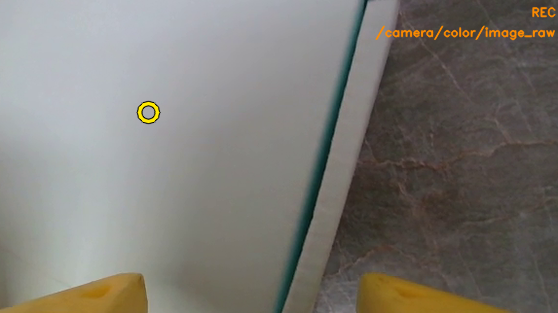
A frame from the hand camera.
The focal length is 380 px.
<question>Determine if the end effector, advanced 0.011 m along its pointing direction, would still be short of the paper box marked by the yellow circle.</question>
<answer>yes</answer>
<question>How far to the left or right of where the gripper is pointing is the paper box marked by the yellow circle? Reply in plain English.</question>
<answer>Should be 0.028 m left.</answer>
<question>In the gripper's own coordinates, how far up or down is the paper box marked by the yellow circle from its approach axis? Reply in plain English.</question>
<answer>0.037 m up in the wrist view.</answer>
